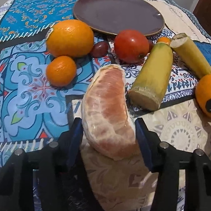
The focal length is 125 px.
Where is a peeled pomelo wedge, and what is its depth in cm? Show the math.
Pixel: (107, 112)
Edge pixels: (82, 118), (127, 110)
Apparent size = √((127 - 82)² + (118 - 110)²) = 46 px
Real size ≈ 4.2 cm
Distance from the camera = focal length × real size / apparent size = 125 × 4.2 / 46 = 11.4 cm
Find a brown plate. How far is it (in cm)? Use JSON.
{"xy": [119, 12], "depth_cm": 24.3}
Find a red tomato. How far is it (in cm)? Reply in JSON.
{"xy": [131, 45], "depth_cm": 14.7}
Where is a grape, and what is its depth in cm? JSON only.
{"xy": [100, 49], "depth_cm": 16.8}
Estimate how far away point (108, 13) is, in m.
0.234
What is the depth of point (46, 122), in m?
0.115
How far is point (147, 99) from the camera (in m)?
0.116
